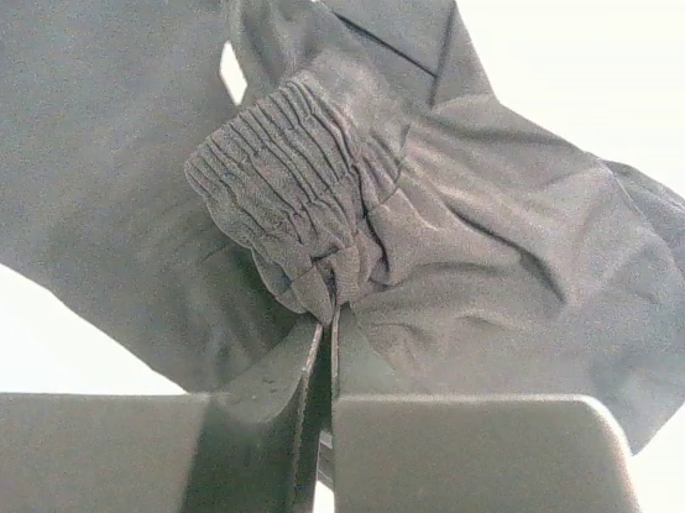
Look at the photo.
In camera coordinates, the point at (589, 57) has a depth of 0.27 metres.
The distance between the lens and the point at (558, 219) is 0.22 metres.
In camera coordinates, the point at (646, 119) has a depth of 0.28 metres.
The camera depth at the point at (422, 29) is 0.26 metres.
